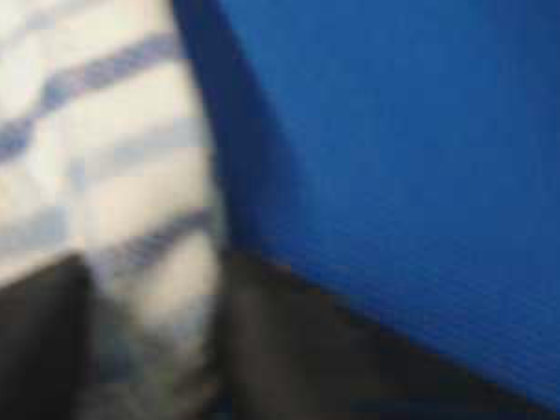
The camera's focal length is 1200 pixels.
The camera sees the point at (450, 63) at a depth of 17.8 centimetres.
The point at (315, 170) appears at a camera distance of 16.9 centimetres.
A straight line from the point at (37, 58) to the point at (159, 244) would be 3.3 centimetres long.
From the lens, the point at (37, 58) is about 17.2 centimetres away.
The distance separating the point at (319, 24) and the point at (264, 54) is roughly 1.0 centimetres.
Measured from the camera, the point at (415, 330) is 16.6 centimetres away.
